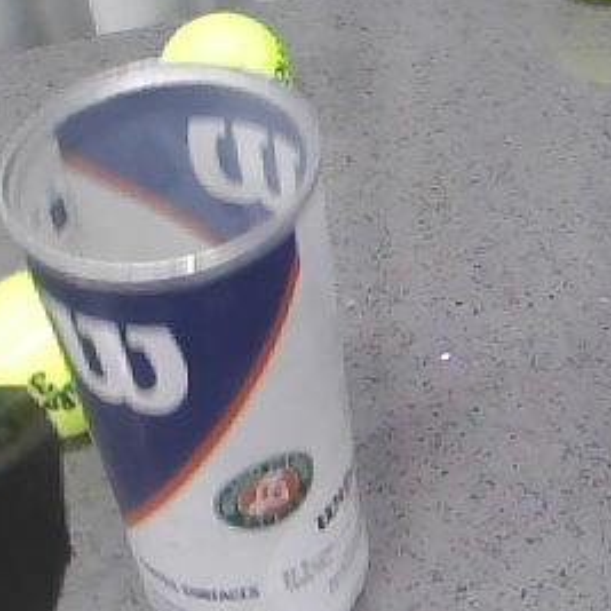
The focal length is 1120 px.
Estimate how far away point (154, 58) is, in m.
0.652
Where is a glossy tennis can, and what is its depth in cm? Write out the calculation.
Pixel: (159, 188)
Endpoints: (78, 386), (339, 354)
Apparent size = √((339 - 78)² + (386 - 354)²) = 263 px
Physical size ≈ 6.5 cm
Distance from the camera = focal length × physical size / apparent size = 1120 × 6.5 / 263 = 27.7 cm
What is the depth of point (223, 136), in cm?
28.7
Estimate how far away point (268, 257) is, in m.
0.241
